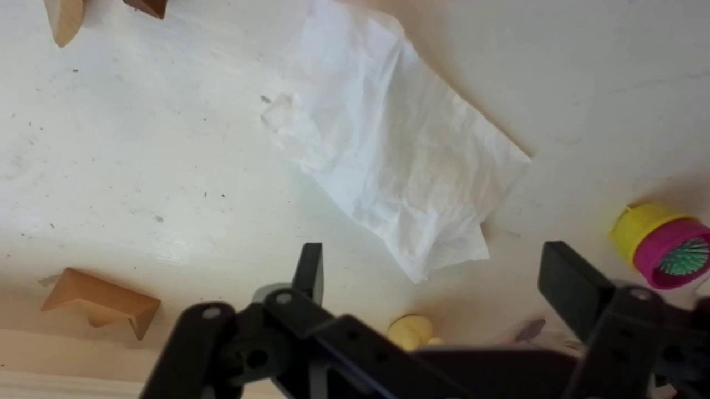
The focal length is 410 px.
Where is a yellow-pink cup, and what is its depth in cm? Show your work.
Position in the image: (665, 244)
Edge pixels: (641, 274), (685, 214)
Size in pixels = √((685 − 641)² + (274 − 214)²) = 74 px
Real size ≈ 5.5 cm
Depth = focal length × real size / size in pixels = 410 × 5.5 / 74 = 30.5 cm
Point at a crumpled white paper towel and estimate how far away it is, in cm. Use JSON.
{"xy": [388, 144], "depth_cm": 23.1}
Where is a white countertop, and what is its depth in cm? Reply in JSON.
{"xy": [183, 183], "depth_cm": 25.1}
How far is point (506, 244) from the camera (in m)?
0.337
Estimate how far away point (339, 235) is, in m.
0.298
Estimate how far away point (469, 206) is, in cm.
28.3
